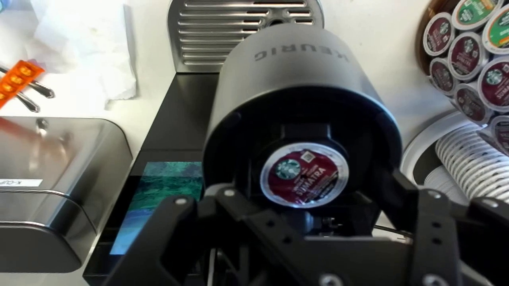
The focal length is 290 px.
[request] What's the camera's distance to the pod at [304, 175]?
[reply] 17.1 cm
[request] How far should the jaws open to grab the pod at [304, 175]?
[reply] 5.1 cm
